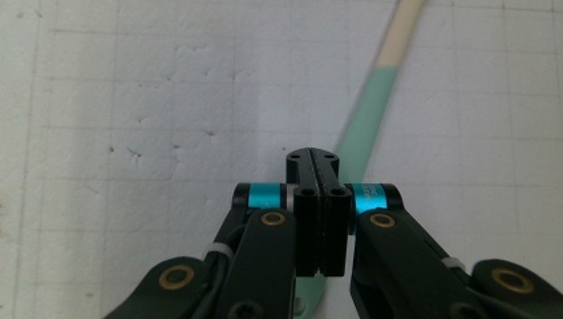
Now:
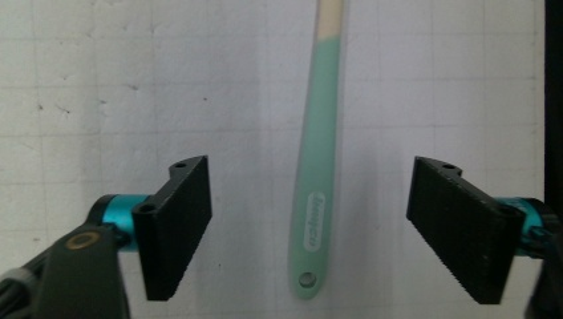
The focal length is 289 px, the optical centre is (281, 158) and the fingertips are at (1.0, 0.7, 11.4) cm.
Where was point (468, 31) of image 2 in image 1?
[543, 92]
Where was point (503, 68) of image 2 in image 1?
out of view
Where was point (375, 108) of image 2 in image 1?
[455, 165]
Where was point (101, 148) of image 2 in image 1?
[171, 195]
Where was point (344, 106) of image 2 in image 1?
[424, 162]
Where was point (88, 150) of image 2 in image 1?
[156, 197]
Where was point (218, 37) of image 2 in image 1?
[300, 87]
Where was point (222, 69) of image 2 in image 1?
[302, 119]
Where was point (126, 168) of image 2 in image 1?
[196, 218]
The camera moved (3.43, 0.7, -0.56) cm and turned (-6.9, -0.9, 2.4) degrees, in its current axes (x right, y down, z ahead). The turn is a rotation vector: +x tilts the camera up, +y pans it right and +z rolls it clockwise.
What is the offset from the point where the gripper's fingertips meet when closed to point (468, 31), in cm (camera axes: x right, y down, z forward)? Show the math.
Same point in image 1: (543, 92)
Lens distortion: small
Without the rotation = (543, 92) rotated by (6.9, 0.9, -2.4) degrees = (558, 41)
Parallax in x = 558 - 468 = 90 px
Pixels from centre = 558 - 281 = 277 px
Depth = (focal length · move right - pixels from centre · move ahead) / parallax = (289 · 3.43 - 277 · (-0.56)) / 90 = (991.27 - (-155.12)) / 90 = 1146.39 / 90 = 12.7 cm
Right of the camera = (x - centre x) · depth / focal length = (468 - 281) · 12.7 / 289 = 8.2 cm
Down from the camera = (y - centre y) · depth / focal length = (31 - 158) · 12.7 / 289 = -5.6 cm
From the fingertips = (right, down, depth) - fingertips = (8.2, -5.6, 12.7) - (1.0, 0.7, 11.4) = (7.2, -6.3, 1.3) cm
Between the fingers? no
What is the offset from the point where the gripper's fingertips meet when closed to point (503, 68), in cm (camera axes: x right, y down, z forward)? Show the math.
Same point in image 1: out of view, so can't triangulate
Estimated depth ≈ 12.6 cm
Right of the camera = (x - centre x) · depth / focal length = (503 - 281) · 12.6 / 289 = 9.7 cm
Down from the camera = (y - centre y) · depth / focal length = (68 - 158) · 12.6 / 289 = -3.9 cm
From the fingertips = (right, down, depth) - fingertips = (9.7, -3.9, 12.6) - (1.0, 0.7, 11.4) = (8.7, -4.6, 1.2) cm
Between the fingers? no
